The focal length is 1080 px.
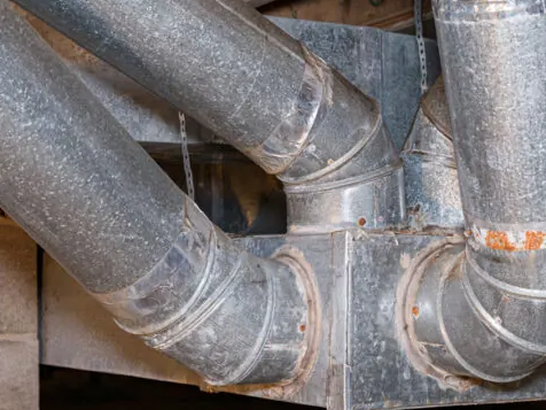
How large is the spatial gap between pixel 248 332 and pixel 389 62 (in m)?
0.73

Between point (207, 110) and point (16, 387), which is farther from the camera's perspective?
point (16, 387)

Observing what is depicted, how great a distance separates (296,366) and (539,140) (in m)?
0.53

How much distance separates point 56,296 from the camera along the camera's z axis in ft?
9.44

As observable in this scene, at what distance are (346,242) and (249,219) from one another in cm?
117

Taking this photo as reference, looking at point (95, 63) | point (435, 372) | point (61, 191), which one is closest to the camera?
point (61, 191)

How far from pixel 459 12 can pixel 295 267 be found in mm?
520

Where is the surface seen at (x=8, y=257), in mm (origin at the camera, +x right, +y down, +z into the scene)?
(-695, 138, 2925)

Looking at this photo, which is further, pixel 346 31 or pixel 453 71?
pixel 346 31

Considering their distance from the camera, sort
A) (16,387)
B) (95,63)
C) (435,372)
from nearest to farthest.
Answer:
1. (435,372)
2. (95,63)
3. (16,387)

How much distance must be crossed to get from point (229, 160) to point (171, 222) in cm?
97

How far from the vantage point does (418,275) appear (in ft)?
5.12

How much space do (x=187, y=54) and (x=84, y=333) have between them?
1429 millimetres

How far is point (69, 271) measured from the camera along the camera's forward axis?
1.45 metres

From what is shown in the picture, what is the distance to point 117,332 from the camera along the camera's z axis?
2.42 metres

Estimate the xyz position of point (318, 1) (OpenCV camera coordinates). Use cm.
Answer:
(12, -55, 291)

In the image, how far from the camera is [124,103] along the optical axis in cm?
191

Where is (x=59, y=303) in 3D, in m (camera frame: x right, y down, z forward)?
(-0.55, 0.25, 2.86)

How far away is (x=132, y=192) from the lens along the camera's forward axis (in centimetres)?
135

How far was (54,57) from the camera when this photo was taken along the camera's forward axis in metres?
1.27

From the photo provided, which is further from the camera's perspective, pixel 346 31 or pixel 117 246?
pixel 346 31

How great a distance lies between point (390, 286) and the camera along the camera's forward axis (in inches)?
61.4

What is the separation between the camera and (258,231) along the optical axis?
268 centimetres
